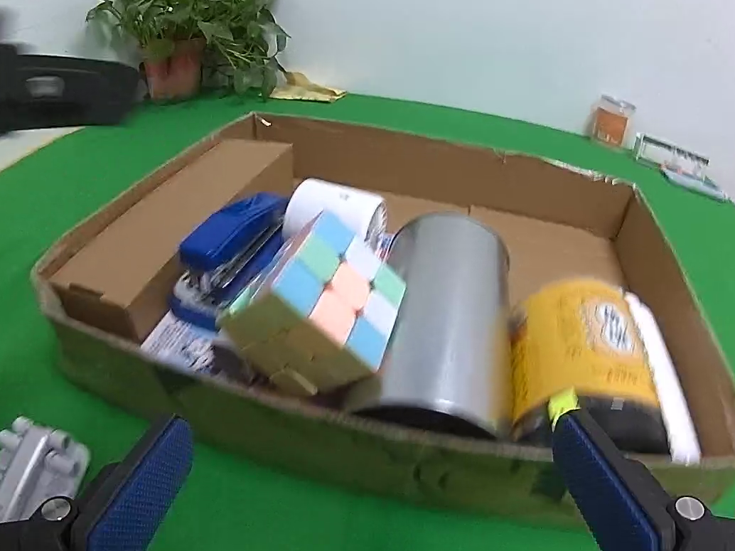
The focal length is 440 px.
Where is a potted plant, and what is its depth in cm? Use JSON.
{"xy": [201, 22], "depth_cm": 71.6}
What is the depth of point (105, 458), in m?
0.226
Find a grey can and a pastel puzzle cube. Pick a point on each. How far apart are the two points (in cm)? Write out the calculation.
Grey can: at (446, 365), depth ≈ 20.9 cm
Pastel puzzle cube: at (316, 324), depth ≈ 20.0 cm
Difference in the image plane ≈ 6.5 cm
Depth difference = 20.9 - 20.0 = 0.9 cm
Straight-line distance = sqrt(difference in the image plane^2 + depth difference^2) = sqrt(6.5^2 + 0.9^2) = 6.6 cm
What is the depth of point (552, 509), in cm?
20.9
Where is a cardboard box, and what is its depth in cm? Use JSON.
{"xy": [565, 221], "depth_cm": 47.0}
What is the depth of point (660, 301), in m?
0.312
